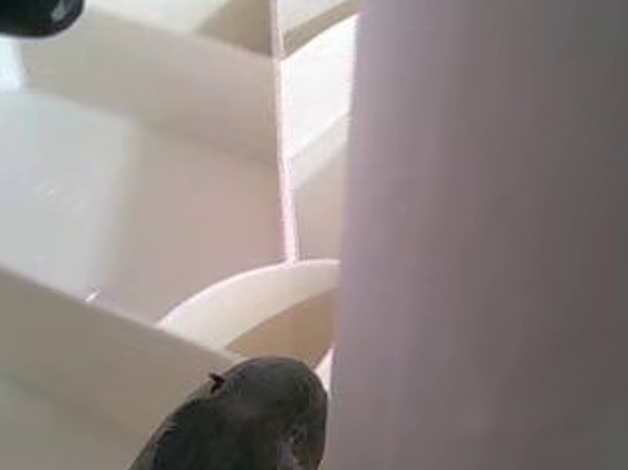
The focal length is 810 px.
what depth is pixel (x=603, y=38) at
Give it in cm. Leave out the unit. 4
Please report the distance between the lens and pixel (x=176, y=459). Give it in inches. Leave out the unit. 3
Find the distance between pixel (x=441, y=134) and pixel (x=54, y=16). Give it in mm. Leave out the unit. 95
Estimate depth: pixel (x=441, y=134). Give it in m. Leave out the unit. 0.05
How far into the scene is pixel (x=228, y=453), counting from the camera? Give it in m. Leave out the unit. 0.07
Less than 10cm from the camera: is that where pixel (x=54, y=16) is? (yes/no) No
